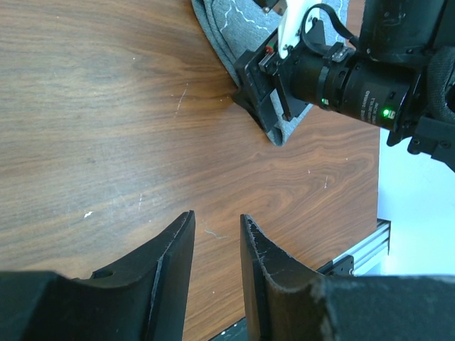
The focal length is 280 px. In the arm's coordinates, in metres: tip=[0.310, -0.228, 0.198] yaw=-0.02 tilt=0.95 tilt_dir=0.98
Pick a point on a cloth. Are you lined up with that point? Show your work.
Cloth: at (236, 26)
Spot straight below the gripper: (117, 182)
Offset right in the picture ≈ 0.141 m
Offset up in the picture ≈ 0.188 m
Picture right, in the arm's axes = (cos(yaw), sin(yaw)) = (cos(-0.02), sin(-0.02)) = (1.000, -0.020)
Picture up, in the arm's axes = (-sin(yaw), cos(yaw)) = (0.020, 1.000)
Move = offset right × picture right + offset up × picture up = 0.141 × (1.000, -0.020) + 0.188 × (0.020, 1.000) = (0.145, 0.185) m
New position = tip + move = (0.310, -0.228) + (0.145, 0.185) = (0.455, -0.043) m
Length of the move = √(0.145² + 0.185²) = 0.235 m
Lined up (within 0.02 m)? 0.235 ≥ 0.02, so no
